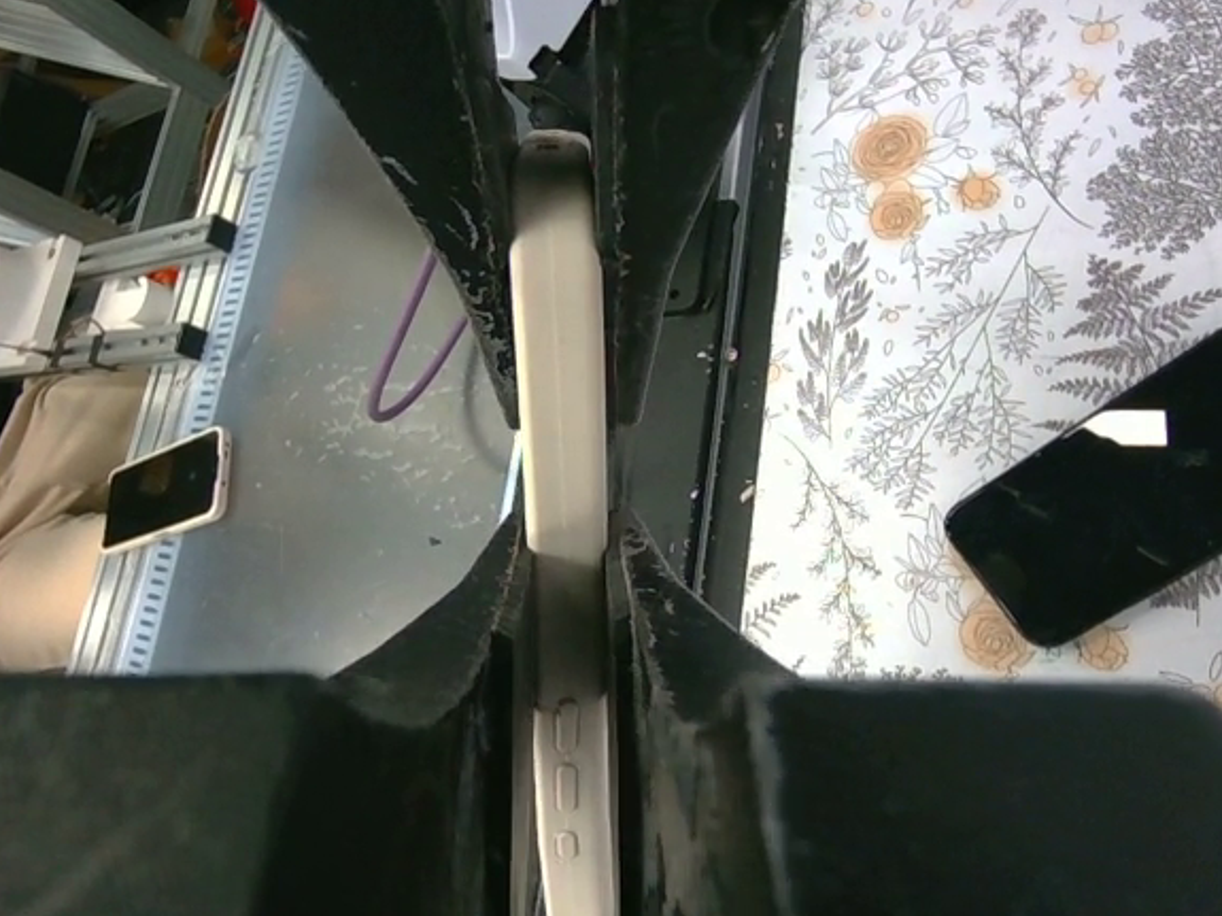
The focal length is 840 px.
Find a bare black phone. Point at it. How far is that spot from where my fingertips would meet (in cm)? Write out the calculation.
Where the fingertips would meet: pixel (565, 536), depth ≈ 14.9 cm
Bare black phone: pixel (1123, 504), depth ≈ 33.8 cm
Forward = object depth - fingertip depth = 33.8 - 14.9 = 18.9 cm
Right of the fingertips ≈ 22.6 cm
Down from the fingertips ≈ 1.2 cm
Straight-line distance = √(forward² + right² + down²) = √(18.9² + 22.6² + 1.2²) = 29.5 cm
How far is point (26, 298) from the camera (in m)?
0.88
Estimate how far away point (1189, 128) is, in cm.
36.8
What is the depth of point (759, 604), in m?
0.41
